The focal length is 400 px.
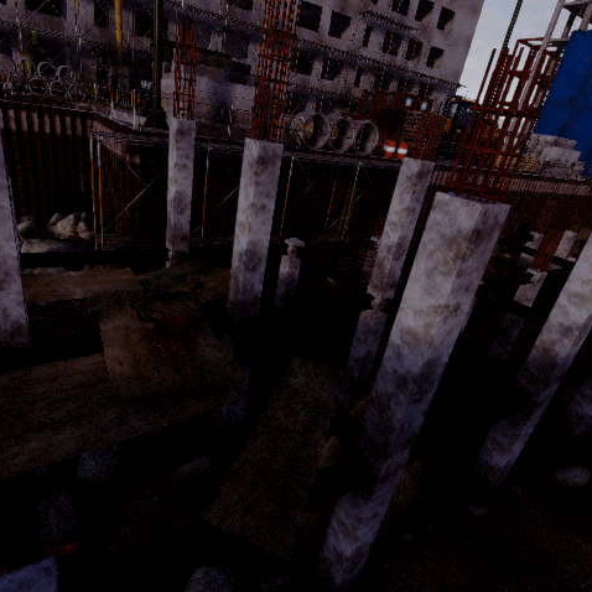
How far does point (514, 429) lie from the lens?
9.57 meters

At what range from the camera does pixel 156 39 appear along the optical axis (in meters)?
14.9

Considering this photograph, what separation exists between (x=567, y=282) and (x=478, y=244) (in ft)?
16.2

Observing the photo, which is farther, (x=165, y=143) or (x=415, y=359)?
(x=165, y=143)

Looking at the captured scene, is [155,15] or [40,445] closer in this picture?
[40,445]

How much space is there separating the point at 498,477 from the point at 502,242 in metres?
18.2

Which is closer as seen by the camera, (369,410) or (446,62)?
(369,410)

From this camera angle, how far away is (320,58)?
4386cm

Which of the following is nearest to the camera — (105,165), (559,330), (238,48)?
(559,330)

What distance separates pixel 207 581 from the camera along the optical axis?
6871 millimetres

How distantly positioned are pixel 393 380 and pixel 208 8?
136 ft

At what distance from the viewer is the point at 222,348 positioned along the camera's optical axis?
833cm

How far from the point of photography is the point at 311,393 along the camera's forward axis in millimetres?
7613

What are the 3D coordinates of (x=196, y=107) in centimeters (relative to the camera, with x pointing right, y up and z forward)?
(-489, 914, 1923)

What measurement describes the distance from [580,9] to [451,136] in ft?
146

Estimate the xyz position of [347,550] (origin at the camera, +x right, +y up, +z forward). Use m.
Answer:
(0.90, -4.56, 7.02)

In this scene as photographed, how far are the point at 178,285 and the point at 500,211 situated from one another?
27.5 feet

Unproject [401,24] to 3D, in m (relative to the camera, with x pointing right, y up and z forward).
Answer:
(11.71, 30.42, 46.33)

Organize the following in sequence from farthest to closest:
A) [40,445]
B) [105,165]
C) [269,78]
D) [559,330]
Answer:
[105,165]
[559,330]
[269,78]
[40,445]

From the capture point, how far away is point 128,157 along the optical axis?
15614mm

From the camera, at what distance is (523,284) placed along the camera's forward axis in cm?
1810

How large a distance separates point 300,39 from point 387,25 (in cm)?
1324

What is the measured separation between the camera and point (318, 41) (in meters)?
43.0
